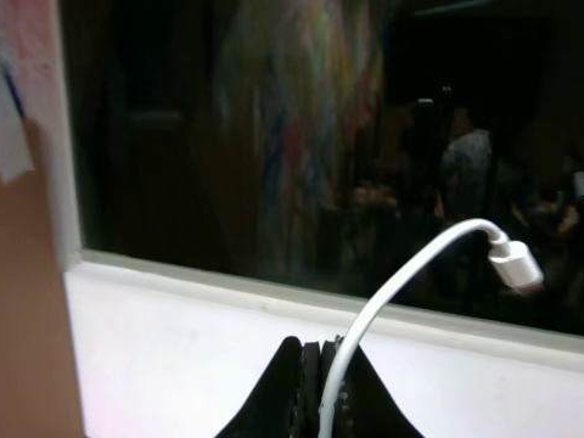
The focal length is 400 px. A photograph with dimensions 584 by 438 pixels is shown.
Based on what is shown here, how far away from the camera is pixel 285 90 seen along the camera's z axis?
0.566m

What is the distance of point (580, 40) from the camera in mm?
454

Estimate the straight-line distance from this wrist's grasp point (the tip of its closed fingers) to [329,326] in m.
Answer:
0.502

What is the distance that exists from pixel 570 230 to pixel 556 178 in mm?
75

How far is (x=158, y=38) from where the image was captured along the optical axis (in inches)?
23.59

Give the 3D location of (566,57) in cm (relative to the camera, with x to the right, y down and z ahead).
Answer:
(34.0, -20.0, 46.2)

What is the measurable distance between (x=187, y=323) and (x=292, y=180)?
0.940 ft

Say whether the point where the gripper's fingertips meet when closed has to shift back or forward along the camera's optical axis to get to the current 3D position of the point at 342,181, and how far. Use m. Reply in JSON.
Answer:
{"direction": "forward", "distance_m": 0.482}

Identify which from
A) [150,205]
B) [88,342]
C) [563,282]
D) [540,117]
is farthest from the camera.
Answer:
[88,342]

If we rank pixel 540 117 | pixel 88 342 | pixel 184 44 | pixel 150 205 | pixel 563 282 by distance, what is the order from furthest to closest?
1. pixel 88 342
2. pixel 150 205
3. pixel 184 44
4. pixel 563 282
5. pixel 540 117

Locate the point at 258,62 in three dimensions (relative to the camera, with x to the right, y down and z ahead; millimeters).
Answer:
(-47, -223, 567)

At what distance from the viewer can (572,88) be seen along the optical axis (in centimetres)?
46.7

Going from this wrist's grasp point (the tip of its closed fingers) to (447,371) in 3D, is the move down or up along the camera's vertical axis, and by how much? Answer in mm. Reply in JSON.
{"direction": "down", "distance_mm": 180}

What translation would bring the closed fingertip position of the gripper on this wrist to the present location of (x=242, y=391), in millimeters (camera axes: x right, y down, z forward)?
(-86, 249, 559)

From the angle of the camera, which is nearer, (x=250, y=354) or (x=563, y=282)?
(x=563, y=282)

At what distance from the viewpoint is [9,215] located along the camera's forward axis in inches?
22.99

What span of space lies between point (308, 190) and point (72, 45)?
0.431 metres

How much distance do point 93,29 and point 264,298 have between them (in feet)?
1.599

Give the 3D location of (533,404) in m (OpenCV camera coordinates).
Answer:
(0.328, 0.253, 0.510)

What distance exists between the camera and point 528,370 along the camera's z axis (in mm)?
501

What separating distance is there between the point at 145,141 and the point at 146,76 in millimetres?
101

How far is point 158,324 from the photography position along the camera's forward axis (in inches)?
26.35

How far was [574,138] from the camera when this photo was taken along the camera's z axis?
0.479 metres

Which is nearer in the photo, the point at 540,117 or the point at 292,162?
the point at 540,117

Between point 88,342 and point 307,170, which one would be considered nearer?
point 307,170

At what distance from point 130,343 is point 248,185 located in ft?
1.146

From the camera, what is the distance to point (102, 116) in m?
0.659
